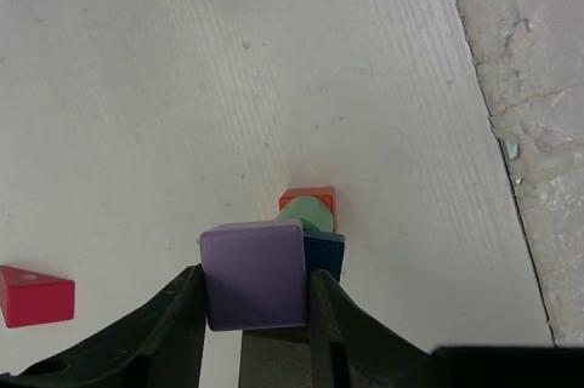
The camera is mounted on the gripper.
Locate the purple block at (254,258) first; is the red block at (33,297) on its left or right side in the image?
left
Based on the image, is the purple block at (254,258) more than 10 millimeters across?
yes
From the camera's point of view, does the red block at (33,297) need to move closer or farther to get to the purple block at (254,258)?
closer
